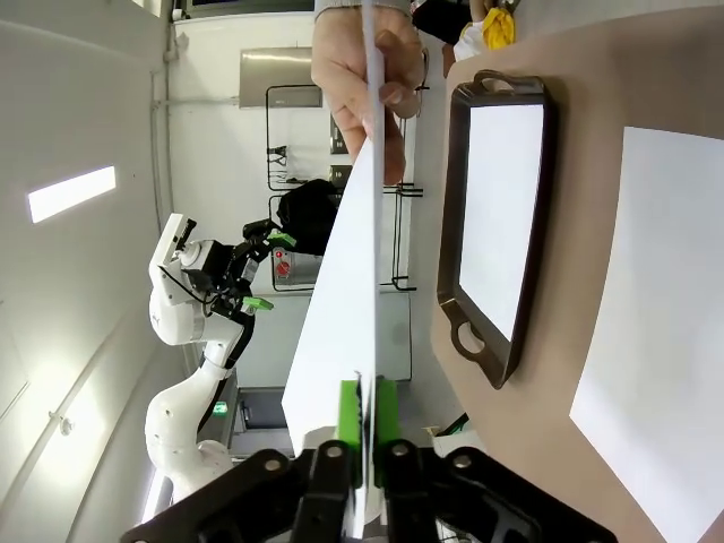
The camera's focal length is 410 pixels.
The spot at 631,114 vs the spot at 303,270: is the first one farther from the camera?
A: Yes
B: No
B
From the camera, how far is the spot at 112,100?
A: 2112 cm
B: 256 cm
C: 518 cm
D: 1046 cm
B
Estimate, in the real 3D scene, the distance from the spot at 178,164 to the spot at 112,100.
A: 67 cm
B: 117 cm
B
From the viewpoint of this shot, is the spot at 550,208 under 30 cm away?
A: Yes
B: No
B
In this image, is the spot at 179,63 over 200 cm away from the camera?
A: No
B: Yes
B
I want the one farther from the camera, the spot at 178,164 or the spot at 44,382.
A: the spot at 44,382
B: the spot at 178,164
B
